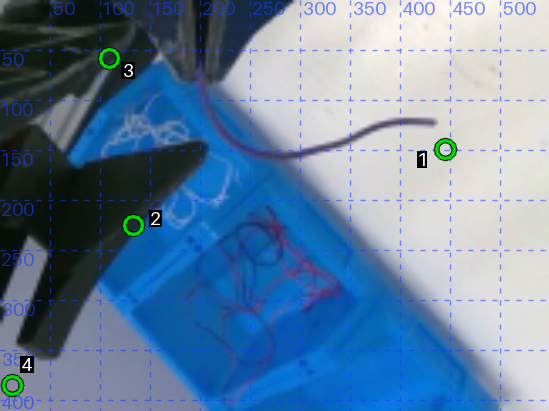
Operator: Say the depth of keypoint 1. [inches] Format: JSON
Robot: {"result_in": 19.9}
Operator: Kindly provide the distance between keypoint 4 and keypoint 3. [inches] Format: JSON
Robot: {"result_in": 22.6}
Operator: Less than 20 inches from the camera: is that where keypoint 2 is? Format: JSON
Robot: {"result": true}
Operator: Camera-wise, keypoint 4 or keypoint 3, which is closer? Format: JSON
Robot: {"result": "keypoint 3"}
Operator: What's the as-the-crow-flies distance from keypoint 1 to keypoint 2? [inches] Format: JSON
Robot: {"result_in": 12.6}
